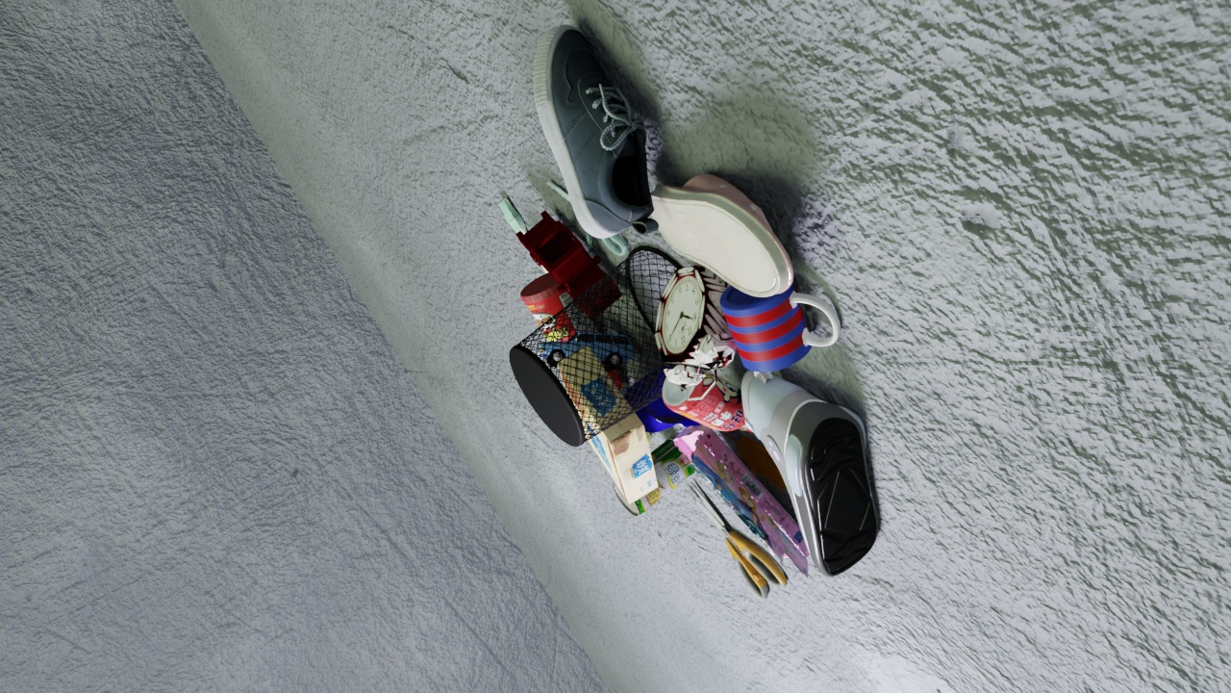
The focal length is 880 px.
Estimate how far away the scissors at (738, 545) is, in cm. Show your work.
Edges: (689, 481), (770, 588)
True span across the view ≈ 21.4 cm
Span in pixels = sqrt((770 - 689)^2 + (588 - 481)^2) = 134 px
Depth = focal length * true span / span in pixels = 880 * 21.4 / 134 = 140.5 cm
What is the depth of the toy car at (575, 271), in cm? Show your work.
Edges: (536, 223), (607, 308)
True span across the view ≈ 15.2 cm
Span in pixels = sqrt((607 - 536)^2 + (308 - 223)^2) = 111 px
Depth = focal length * true span / span in pixels = 880 * 15.2 / 111 = 120.5 cm
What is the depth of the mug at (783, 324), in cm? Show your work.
Edges: (728, 328), (840, 328)
True span across the view ≈ 11.2 cm
Span in pixels = 840 - 728 = 112 px
Depth = focal length * true span / span in pixels = 880 * 11.2 / 112 = 88.0 cm
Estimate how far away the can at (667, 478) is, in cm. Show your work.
Edges: (621, 502), (682, 455)
True span across the view ≈ 12.0 cm
Span in pixels = sqrt((682 - 621)^2 + (502 - 455)^2) = 77 px
Depth = focal length * true span / span in pixels = 880 * 12.0 / 77 = 137.1 cm
